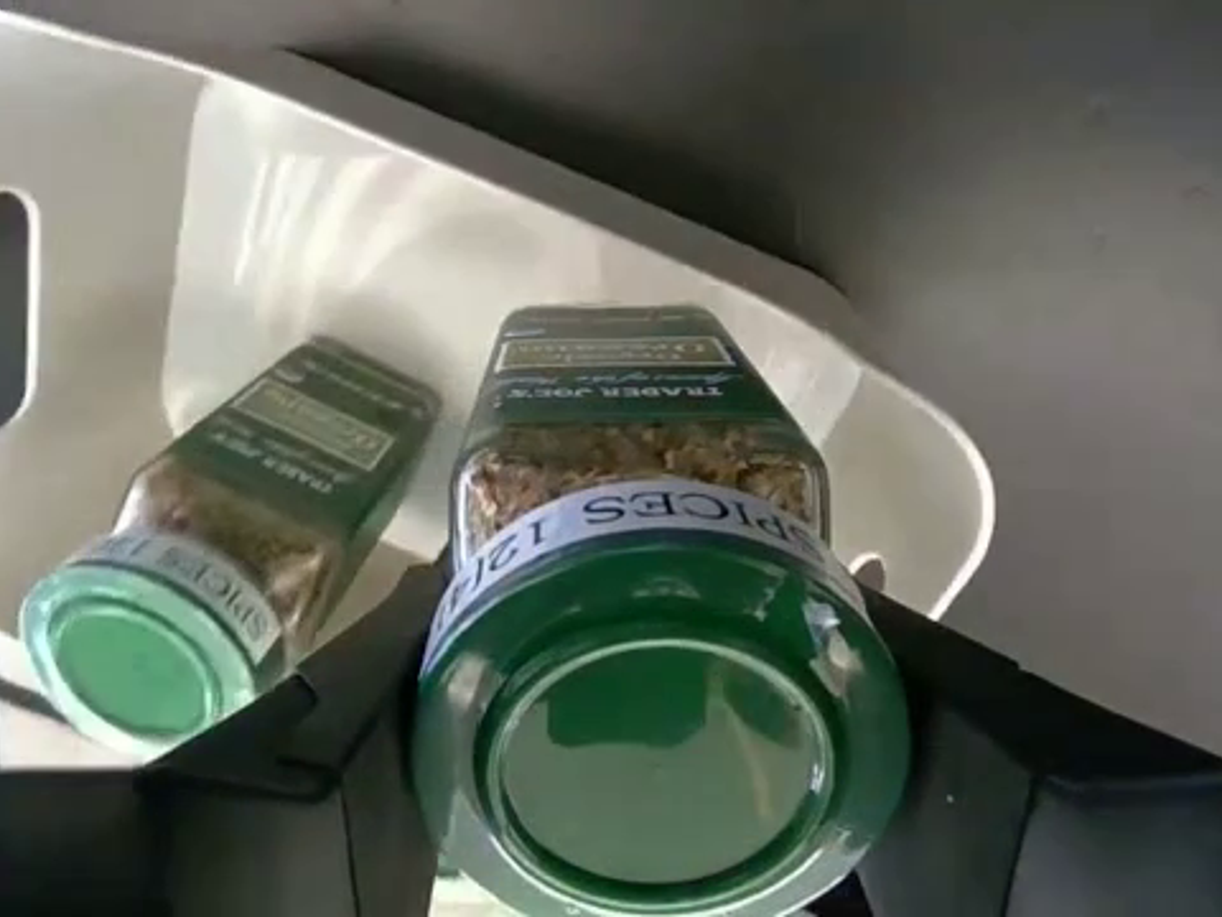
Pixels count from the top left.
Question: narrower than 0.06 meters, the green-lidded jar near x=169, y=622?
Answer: Yes

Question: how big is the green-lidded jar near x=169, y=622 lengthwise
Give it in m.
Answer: 0.108 meters

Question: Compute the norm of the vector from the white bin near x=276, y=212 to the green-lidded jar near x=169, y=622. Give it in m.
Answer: 0.117 meters

